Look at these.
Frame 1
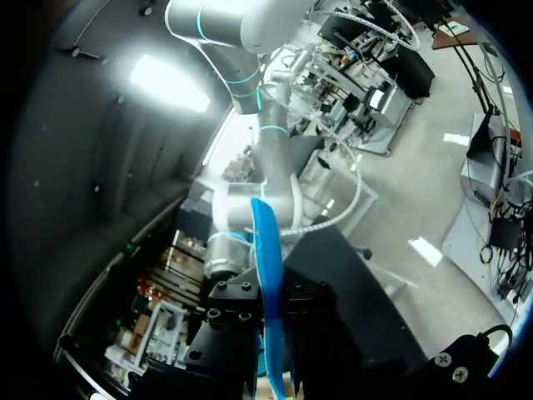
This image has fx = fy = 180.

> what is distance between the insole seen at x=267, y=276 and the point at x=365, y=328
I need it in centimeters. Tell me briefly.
Around 32.1 centimeters, point to point.
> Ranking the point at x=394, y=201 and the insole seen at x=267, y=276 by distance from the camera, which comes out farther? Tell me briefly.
It's the point at x=394, y=201.
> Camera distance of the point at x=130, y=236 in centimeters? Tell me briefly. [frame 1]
Maybe 284.8 centimeters.
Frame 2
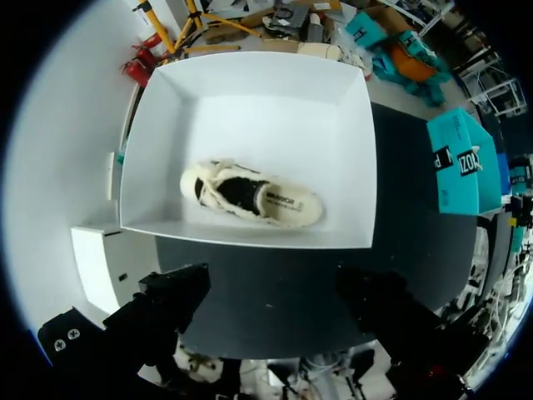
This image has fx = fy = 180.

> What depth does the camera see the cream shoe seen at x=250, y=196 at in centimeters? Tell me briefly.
Roughly 27.4 centimeters from the viewpoint.
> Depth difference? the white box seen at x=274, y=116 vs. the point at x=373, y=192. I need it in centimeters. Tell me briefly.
Just about 13.2 centimeters.
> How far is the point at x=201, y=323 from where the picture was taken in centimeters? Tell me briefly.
Somewhere near 34.6 centimeters.
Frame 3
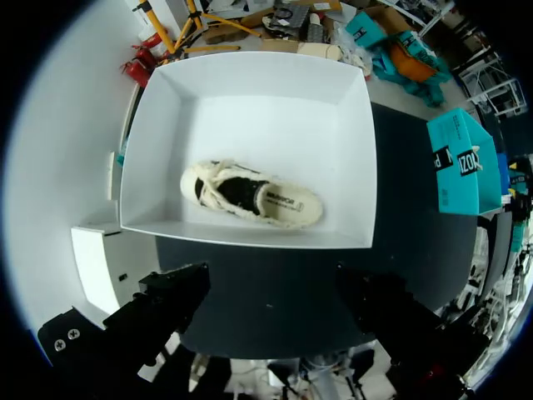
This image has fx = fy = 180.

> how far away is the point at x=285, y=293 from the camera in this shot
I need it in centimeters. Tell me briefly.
34.8 centimeters or so.
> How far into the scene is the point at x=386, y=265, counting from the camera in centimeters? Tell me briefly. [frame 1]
The point at x=386, y=265 sits about 95.5 centimeters away.
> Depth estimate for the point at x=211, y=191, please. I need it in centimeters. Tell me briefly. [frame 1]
617.0 centimeters from the camera.
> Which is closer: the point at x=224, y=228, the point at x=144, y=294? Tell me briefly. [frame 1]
The point at x=224, y=228 is closest.
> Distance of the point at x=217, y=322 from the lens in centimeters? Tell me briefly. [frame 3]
That's 34.7 centimeters.
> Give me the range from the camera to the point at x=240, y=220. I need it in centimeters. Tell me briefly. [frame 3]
34.3 centimeters.
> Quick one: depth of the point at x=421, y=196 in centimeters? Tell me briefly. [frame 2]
I'd say 35.2 centimeters.
